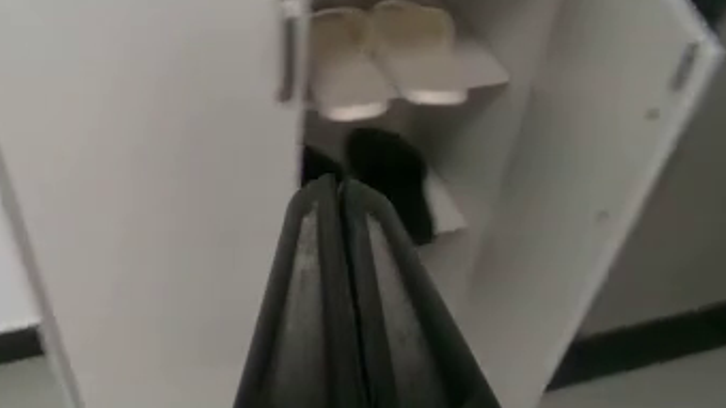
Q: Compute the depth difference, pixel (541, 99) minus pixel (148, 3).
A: 23.3 centimetres.
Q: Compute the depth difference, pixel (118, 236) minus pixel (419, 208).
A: -30.4 centimetres.
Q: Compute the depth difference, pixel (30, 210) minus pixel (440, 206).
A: -38.8 centimetres.
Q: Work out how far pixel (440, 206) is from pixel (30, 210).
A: 53.4 centimetres.
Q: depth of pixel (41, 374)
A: 104.1 centimetres.
